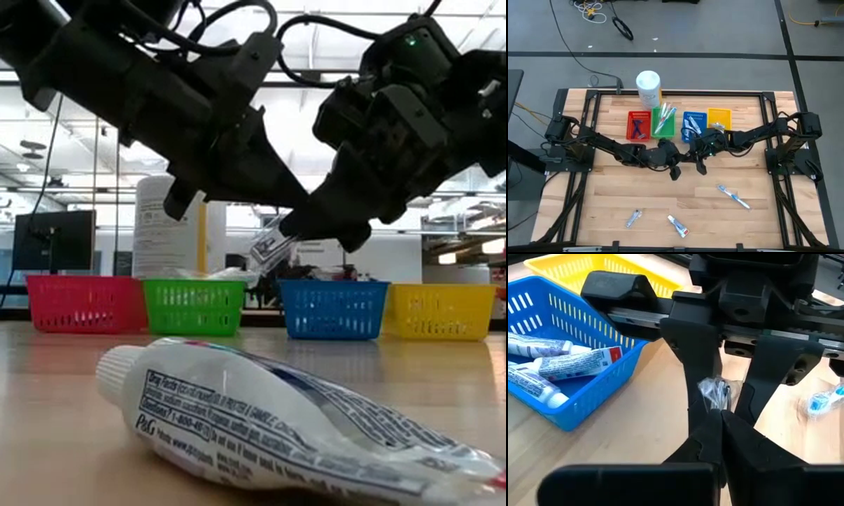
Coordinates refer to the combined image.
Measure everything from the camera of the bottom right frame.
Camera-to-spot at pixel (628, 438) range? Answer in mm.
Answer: 216 mm.
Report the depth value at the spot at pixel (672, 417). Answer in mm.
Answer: 238 mm.
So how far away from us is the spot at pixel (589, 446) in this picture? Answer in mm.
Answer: That's 206 mm.
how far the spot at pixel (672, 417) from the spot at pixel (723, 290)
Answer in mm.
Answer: approx 155 mm
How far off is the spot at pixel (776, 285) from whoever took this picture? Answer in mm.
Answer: 109 mm, roughly.
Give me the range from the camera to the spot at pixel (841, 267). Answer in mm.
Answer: I'd say 3445 mm.
